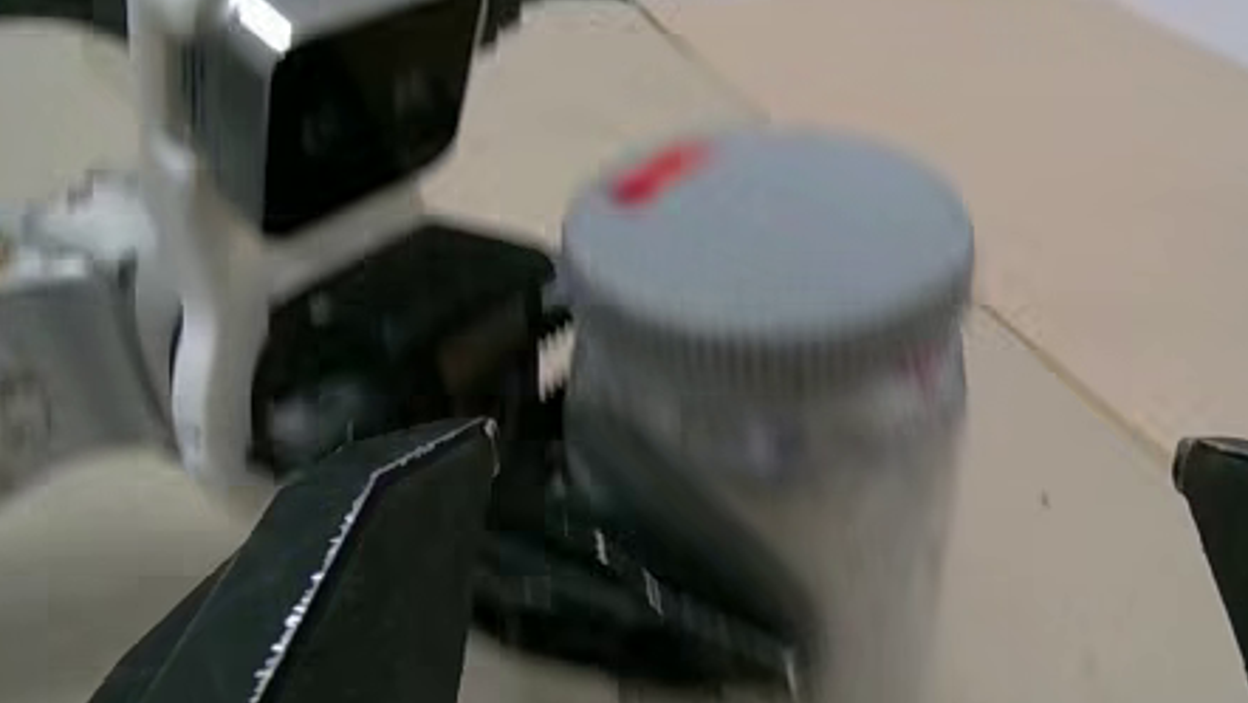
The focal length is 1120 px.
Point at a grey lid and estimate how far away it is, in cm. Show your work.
Position in the image: (780, 252)
Endpoints: (566, 239), (969, 266)
Span in the image = sqrt((969 - 566)^2 + (266 - 239)^2) = 404 px
Physical span: about 5.3 cm
Depth = focal length * physical span / span in the image = 1120 * 5.3 / 404 = 14.7 cm
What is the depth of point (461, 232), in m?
0.204
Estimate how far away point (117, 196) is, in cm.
23.1
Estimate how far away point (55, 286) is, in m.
0.212
